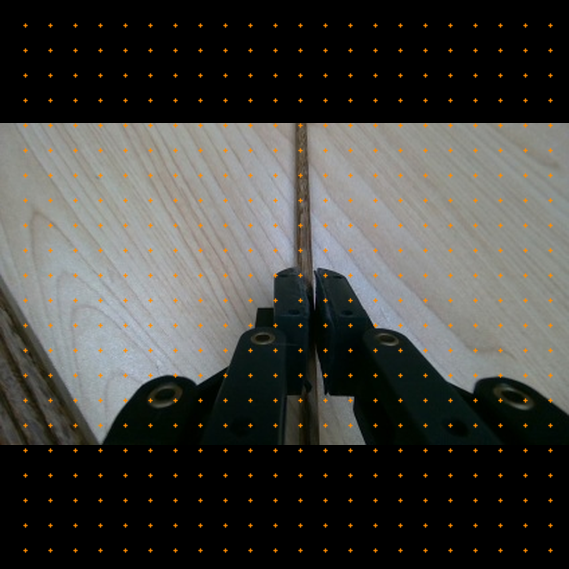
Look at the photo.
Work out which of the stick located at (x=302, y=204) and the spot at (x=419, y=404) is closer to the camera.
spot at (x=419, y=404)
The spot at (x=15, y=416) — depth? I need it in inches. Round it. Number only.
4
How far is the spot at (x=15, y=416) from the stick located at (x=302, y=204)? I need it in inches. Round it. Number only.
5
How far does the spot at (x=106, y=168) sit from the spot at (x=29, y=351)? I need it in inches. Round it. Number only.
3
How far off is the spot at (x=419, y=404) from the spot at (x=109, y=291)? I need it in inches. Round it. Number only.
4
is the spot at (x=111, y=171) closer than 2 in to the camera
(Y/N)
N.
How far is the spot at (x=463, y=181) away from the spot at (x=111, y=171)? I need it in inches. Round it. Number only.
7
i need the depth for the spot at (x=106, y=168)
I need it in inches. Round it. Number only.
5
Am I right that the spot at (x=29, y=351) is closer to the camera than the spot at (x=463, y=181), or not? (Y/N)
Y.
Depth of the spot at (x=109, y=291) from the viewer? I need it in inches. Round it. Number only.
4
